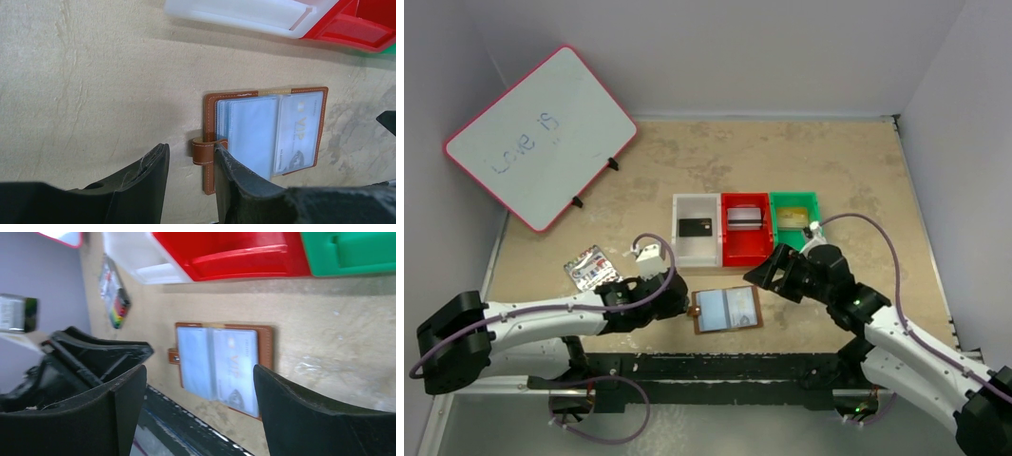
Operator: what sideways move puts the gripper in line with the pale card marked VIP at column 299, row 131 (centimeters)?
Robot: 11.9 cm right.
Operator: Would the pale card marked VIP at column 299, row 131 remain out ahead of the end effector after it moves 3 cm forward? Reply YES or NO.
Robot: YES.
